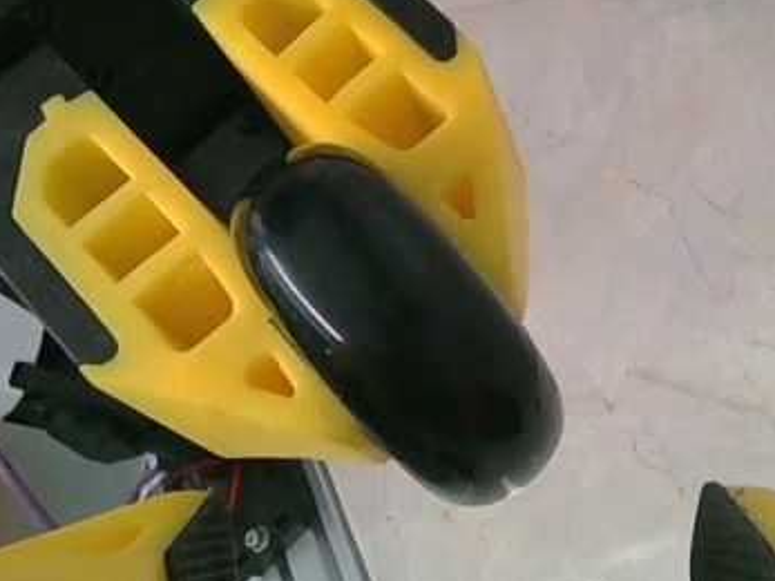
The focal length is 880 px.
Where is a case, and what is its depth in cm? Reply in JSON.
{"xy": [400, 331], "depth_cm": 9.6}
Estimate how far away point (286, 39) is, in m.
0.13
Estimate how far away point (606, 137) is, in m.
0.46
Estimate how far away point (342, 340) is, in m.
0.10
